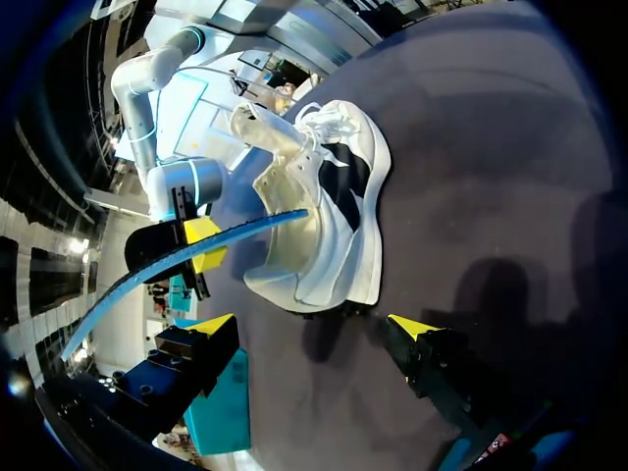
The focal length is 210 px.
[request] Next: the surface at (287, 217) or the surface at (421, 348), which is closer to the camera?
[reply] surface at (421, 348)
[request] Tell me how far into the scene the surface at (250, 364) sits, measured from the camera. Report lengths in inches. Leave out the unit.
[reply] 14.4
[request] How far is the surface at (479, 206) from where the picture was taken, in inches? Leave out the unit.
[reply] 5.4
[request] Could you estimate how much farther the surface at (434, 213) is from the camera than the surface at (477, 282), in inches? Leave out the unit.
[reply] 1.8
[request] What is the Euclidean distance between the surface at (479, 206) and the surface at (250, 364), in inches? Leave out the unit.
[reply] 18.1
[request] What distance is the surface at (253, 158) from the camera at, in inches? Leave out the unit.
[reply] 25.2
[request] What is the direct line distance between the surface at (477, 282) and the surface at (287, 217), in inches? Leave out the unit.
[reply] 6.3
